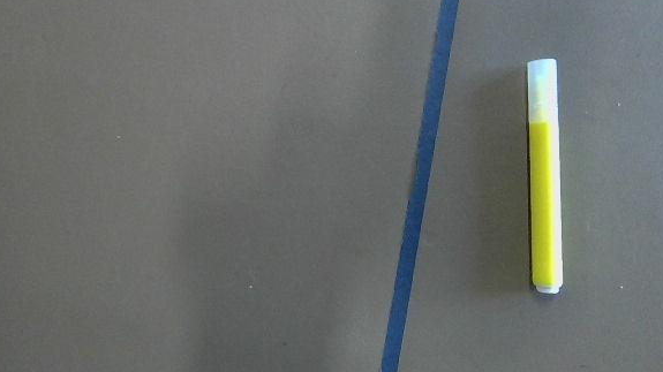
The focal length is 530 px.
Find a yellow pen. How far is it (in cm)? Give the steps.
Position in the image: (544, 177)
Edge pixels: (541, 59), (547, 293)
Size in pixels = √((547 − 541)² + (293 − 59)²) = 234 px
Real size ≈ 13.3 cm
Depth = focal length × real size / size in pixels = 530 × 13.3 / 234 = 30.1 cm
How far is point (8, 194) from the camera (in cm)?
36.4
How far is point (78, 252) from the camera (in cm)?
35.6
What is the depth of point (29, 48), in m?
0.361
